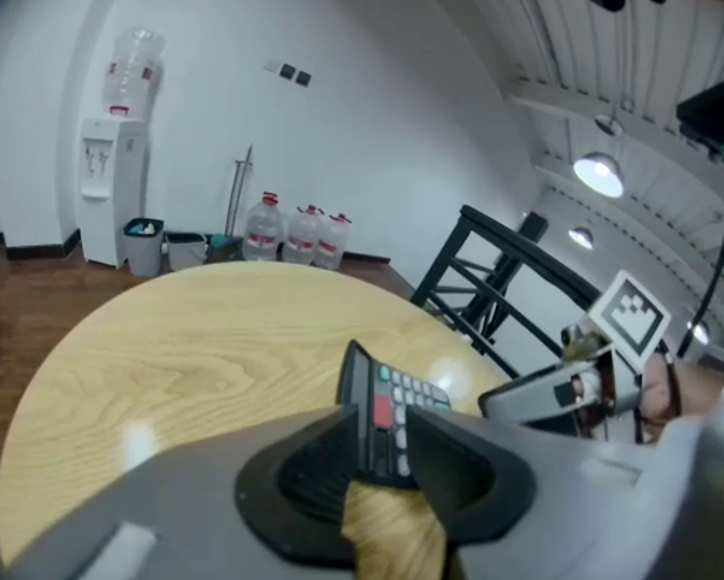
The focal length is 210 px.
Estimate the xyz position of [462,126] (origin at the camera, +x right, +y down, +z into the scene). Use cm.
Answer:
(109.9, -185.7, 195.3)

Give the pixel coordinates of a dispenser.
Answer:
[112, 190]

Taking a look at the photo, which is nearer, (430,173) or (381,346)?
(381,346)

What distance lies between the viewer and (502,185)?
10.186ft

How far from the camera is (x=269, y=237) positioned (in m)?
1.519

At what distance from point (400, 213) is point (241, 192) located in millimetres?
1636

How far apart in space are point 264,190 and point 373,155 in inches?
38.51

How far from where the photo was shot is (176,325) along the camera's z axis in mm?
171

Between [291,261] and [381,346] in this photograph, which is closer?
[381,346]

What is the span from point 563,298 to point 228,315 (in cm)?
600.2

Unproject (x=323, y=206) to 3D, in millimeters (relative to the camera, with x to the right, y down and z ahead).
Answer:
(-340, -740, 1830)

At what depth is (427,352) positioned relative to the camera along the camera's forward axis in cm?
31.8

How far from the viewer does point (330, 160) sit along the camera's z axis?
1598 millimetres

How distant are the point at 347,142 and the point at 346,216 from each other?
66.9 cm

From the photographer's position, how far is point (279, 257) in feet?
5.900

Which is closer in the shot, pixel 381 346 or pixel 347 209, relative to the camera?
pixel 381 346

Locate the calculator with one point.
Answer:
(383, 410)

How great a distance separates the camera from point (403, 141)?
178.2 cm

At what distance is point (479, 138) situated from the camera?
217.5 cm
